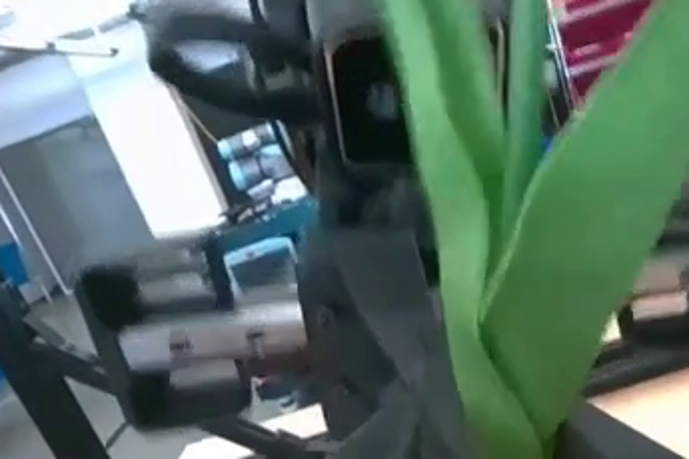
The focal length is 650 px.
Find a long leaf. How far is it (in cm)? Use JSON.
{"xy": [622, 156], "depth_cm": 8.6}
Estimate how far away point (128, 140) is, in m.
4.685
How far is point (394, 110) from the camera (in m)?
0.172
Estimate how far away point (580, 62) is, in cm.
381.2
